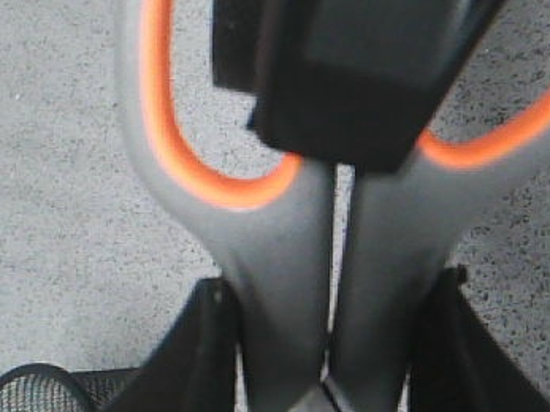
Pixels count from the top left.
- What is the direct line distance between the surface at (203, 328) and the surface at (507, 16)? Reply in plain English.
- In the real scene, the surface at (203, 328) and the surface at (507, 16) are separated by 31.6 cm, point to point.
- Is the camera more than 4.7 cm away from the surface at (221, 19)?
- yes
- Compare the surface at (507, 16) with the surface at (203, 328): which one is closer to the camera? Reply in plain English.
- Between the surface at (507, 16) and the surface at (203, 328), the one closer to the camera is the surface at (203, 328).
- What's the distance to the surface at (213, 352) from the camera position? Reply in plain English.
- Relative to the camera, the surface at (213, 352) sits at a depth of 9.4 cm.
